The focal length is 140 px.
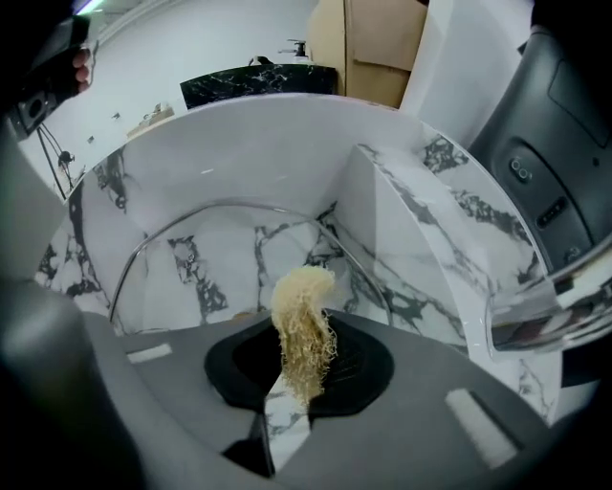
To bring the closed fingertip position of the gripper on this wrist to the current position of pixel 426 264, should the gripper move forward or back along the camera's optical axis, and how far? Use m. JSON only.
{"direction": "back", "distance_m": 0.031}

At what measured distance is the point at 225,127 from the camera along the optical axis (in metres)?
0.095

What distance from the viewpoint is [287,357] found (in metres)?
0.077

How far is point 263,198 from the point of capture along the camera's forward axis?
176 mm

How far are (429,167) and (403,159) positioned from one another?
34 mm

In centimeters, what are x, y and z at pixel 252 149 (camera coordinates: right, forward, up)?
(-5.0, 12.0, 8.6)

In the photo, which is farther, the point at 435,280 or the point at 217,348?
the point at 435,280

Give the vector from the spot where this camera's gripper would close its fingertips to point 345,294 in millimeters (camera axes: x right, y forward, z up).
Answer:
(61, 74, -19)

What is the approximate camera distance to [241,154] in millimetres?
121

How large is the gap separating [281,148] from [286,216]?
0.108 m

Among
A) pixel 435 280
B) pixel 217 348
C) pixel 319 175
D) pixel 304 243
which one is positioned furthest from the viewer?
pixel 304 243

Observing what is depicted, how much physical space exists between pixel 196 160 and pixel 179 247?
15.6 centimetres

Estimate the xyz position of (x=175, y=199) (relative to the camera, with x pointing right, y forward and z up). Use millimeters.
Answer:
(-159, 138, 50)

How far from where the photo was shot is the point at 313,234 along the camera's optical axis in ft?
0.736

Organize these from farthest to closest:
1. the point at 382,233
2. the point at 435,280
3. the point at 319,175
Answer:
the point at 319,175 > the point at 382,233 > the point at 435,280

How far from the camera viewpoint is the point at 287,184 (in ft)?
0.542

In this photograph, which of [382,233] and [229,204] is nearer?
[382,233]

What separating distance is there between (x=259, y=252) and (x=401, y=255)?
0.174m

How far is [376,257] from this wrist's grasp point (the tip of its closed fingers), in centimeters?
8.8

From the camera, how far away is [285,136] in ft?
0.379

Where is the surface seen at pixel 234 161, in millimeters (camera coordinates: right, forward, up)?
(-70, 125, 78)

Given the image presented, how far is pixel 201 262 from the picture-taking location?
185 millimetres

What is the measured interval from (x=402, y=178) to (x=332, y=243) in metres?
0.135

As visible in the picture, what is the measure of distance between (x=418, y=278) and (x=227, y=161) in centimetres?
19.1

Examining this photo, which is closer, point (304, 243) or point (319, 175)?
point (319, 175)

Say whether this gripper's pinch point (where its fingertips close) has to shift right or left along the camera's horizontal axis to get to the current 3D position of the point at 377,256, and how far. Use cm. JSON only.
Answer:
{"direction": "right", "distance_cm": 7.7}

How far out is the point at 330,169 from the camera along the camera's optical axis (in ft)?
0.515
